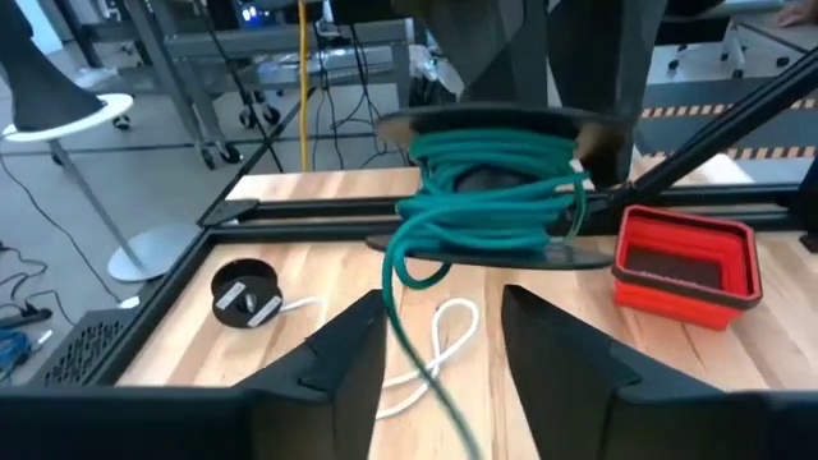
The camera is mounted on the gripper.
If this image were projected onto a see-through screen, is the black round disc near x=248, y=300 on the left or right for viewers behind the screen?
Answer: right
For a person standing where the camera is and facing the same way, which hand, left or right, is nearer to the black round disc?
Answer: left
